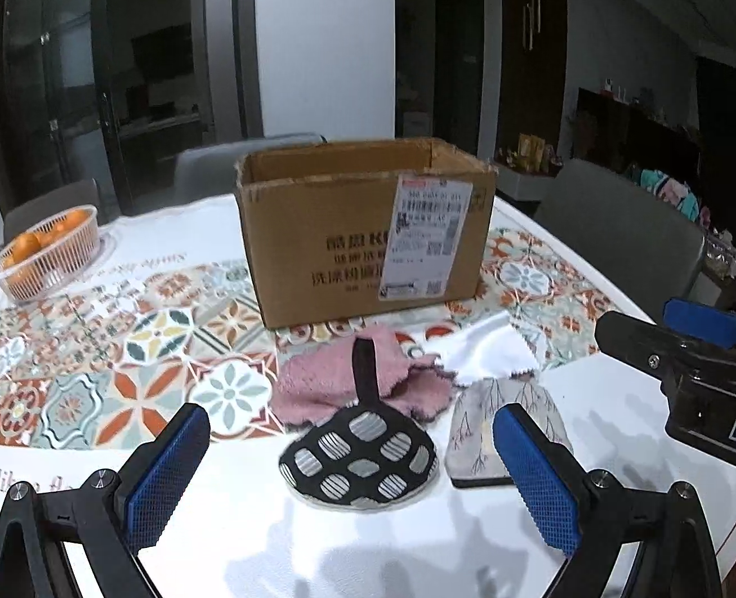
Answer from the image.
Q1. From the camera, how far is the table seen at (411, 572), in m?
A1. That's 0.159 m.

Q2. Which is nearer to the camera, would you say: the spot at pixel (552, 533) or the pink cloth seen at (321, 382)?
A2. Looks like the spot at pixel (552, 533).

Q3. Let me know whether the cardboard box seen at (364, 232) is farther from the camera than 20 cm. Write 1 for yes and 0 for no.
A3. 1

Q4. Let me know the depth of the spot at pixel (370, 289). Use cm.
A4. The depth is 33.0 cm.

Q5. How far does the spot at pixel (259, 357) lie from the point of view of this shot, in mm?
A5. 305 mm from the camera.

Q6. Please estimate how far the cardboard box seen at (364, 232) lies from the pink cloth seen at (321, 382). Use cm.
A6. My estimate is 12.9 cm.

